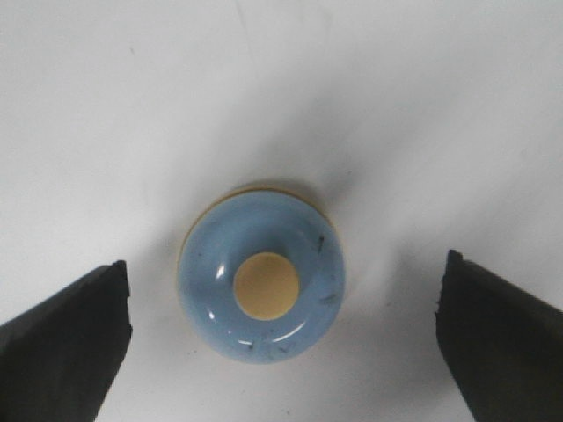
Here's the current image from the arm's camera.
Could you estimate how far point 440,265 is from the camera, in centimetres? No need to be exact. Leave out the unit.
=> 17
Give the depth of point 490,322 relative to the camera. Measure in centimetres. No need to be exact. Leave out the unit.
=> 8
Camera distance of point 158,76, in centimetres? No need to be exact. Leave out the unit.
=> 17
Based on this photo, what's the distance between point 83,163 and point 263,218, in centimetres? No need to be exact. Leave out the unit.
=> 8
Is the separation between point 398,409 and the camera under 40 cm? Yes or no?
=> yes
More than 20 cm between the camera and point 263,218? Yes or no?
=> no
